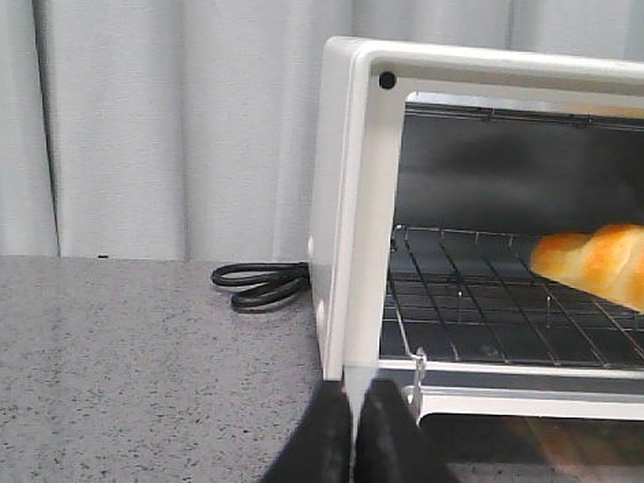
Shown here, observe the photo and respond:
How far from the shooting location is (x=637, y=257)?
34.7cm

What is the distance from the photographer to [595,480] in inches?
13.66

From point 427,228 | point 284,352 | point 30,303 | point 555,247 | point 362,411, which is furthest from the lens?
point 427,228

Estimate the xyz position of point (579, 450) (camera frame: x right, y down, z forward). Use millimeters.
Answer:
(145, 118, 373)

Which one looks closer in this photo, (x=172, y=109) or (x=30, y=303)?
(x=30, y=303)

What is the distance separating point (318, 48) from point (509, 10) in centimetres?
16.5

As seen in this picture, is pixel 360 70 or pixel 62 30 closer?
pixel 360 70

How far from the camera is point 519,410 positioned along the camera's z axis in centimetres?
33.6

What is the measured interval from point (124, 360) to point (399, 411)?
39.1cm

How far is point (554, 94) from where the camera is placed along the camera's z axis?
31.3 centimetres

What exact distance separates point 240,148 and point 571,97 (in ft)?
1.20

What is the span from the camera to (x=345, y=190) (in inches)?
12.65

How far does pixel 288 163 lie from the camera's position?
24.25 inches

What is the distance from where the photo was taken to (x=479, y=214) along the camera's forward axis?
1.919 feet

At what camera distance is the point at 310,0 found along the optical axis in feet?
1.85

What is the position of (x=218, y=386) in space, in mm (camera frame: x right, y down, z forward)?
(-65, 92, 428)

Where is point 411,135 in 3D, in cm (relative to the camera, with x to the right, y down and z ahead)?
(7.6, -9.0, 56.3)

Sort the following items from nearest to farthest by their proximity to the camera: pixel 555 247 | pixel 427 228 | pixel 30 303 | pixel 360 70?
pixel 360 70 < pixel 555 247 < pixel 30 303 < pixel 427 228

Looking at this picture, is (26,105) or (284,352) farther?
(26,105)

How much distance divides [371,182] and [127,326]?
26.5cm

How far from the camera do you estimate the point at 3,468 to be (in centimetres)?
34.2

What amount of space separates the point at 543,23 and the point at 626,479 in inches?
14.05

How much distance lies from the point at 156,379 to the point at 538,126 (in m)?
0.37
